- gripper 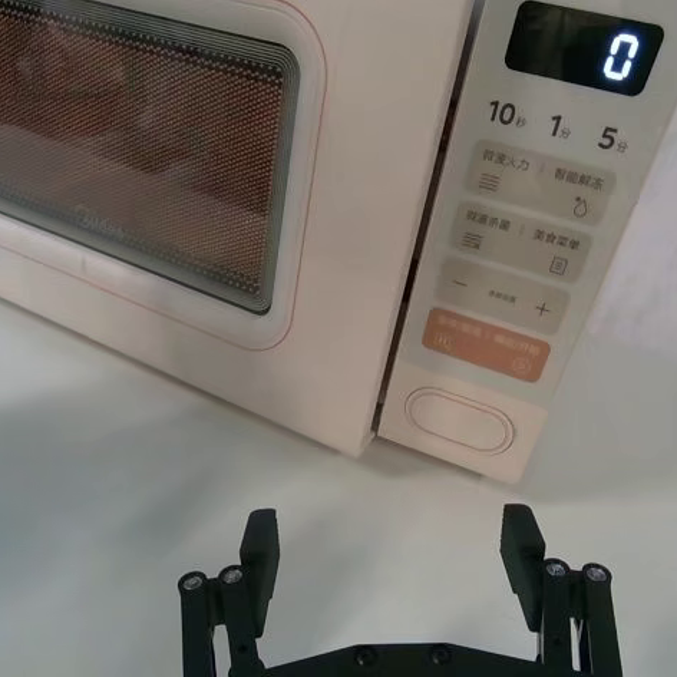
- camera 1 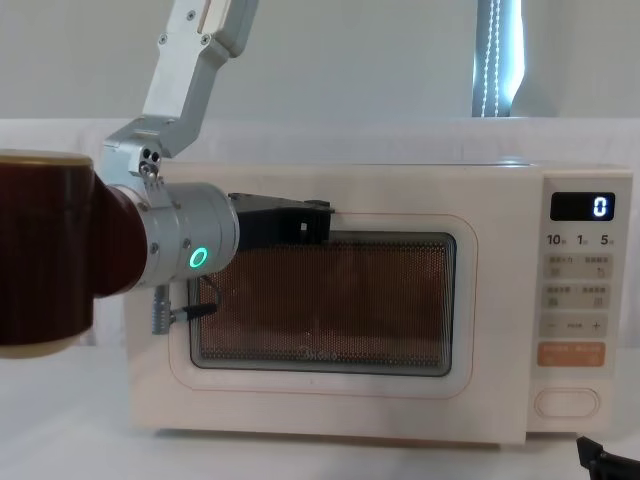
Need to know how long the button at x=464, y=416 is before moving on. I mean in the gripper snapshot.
close to 0.057 m
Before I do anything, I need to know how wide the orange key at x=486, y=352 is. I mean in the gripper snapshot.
It's about 0.021 m across.
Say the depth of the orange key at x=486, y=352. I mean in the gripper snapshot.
Looks like 0.273 m.
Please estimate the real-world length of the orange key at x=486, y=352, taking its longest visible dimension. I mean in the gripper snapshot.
That's around 0.058 m.
